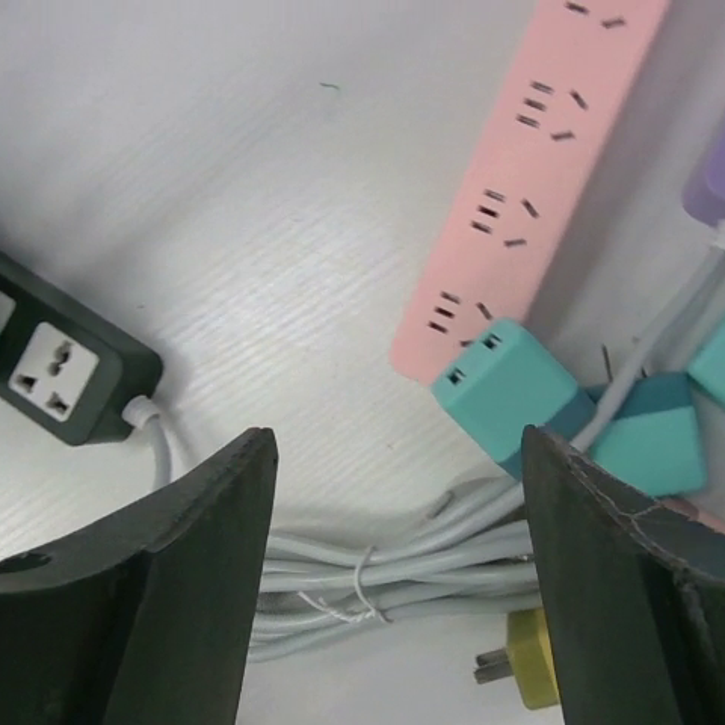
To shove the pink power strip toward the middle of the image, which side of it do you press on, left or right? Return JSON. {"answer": "right"}
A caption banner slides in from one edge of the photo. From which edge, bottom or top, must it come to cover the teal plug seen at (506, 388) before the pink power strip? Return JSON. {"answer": "bottom"}
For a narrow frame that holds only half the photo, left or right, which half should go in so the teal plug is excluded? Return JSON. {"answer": "left"}
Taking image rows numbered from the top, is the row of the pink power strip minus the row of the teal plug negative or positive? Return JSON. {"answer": "negative"}
